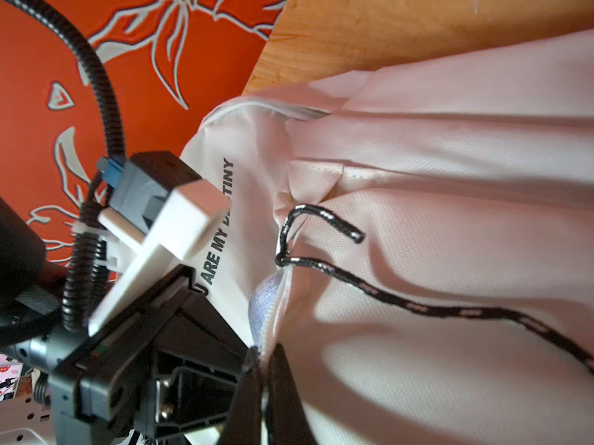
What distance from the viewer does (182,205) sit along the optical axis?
96mm

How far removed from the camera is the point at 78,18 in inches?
12.80

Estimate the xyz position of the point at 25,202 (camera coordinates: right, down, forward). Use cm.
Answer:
(-50.5, -3.5, 40.1)

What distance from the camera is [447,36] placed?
23.2 cm

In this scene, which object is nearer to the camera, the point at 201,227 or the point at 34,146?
the point at 201,227

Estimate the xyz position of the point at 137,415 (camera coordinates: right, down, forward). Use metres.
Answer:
(-0.088, 0.100, 0.130)

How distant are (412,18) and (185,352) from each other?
1.091 ft

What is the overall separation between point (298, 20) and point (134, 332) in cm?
45.4

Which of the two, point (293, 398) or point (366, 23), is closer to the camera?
point (293, 398)

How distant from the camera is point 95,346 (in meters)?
0.108

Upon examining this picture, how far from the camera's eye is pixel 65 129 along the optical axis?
382mm

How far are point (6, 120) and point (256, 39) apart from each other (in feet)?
1.460

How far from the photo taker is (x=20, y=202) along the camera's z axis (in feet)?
1.304

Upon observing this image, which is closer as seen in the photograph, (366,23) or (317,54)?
(366,23)

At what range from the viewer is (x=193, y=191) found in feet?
0.338

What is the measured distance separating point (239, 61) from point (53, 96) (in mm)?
326

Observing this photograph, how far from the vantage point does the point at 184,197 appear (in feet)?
0.315
